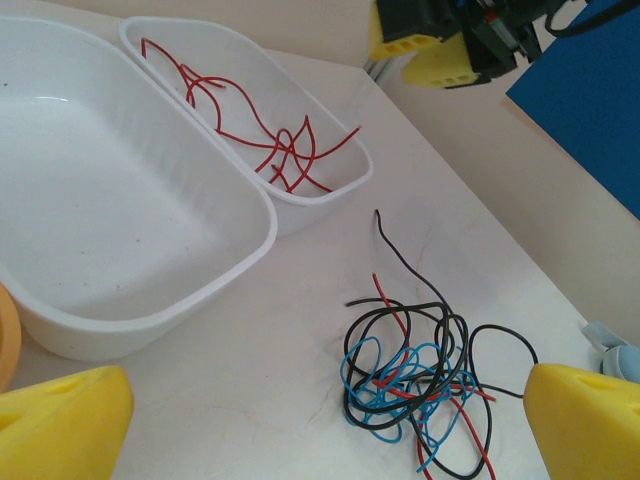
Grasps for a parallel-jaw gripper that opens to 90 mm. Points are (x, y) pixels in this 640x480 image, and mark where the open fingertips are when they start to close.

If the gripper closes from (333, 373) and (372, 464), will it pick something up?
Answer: No

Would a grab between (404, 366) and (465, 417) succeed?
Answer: Yes

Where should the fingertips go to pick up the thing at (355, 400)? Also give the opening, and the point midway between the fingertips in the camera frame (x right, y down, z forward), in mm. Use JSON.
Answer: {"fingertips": [[402, 341], [446, 415]], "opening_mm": 58, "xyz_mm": [75, 100, 284]}

